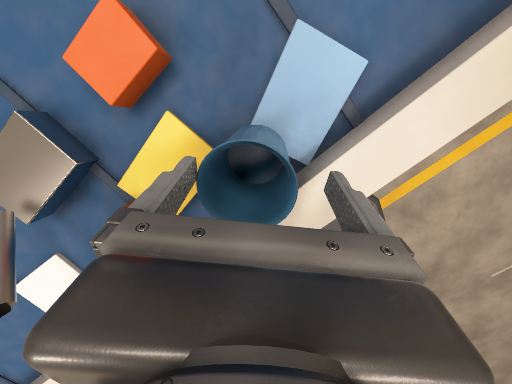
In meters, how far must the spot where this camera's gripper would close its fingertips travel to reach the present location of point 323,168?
0.084

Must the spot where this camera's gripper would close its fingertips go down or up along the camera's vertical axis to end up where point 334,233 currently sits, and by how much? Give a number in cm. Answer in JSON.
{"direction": "down", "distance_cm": 3.2}

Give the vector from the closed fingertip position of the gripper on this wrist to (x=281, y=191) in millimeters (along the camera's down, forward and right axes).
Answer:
(15, 40, 22)

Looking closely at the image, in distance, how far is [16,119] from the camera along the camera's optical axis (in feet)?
0.699

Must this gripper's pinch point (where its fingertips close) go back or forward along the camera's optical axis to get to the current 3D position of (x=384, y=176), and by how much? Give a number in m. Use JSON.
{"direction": "forward", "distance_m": 0.046}

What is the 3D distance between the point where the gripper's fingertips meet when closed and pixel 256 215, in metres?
0.050

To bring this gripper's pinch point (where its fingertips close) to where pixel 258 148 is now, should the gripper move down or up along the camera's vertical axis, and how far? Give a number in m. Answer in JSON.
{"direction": "up", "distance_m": 0.040}

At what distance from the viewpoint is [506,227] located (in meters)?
1.215

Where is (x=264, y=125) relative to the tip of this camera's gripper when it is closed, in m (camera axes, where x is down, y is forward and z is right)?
(-0.066, 0.071, 0.005)

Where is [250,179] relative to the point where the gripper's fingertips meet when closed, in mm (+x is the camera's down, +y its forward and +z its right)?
(-2, 99, -13)

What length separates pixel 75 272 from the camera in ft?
1.051

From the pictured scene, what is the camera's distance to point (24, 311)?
0.367m

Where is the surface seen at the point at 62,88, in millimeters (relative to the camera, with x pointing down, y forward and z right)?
(-126, 233, -236)

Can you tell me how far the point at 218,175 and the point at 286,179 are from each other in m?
0.074

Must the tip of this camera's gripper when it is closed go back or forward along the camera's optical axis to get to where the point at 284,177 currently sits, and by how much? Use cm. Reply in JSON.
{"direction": "forward", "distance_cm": 5.4}

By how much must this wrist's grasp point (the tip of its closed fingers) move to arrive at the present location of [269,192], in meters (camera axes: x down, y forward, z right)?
(0.016, 0.065, 0.011)

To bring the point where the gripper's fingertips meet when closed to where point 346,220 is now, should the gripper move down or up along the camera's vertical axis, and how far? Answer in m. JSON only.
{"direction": "down", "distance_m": 0.033}

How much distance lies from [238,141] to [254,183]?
0.410 ft

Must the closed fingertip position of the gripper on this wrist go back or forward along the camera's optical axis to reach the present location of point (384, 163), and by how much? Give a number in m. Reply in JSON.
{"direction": "forward", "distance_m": 0.041}
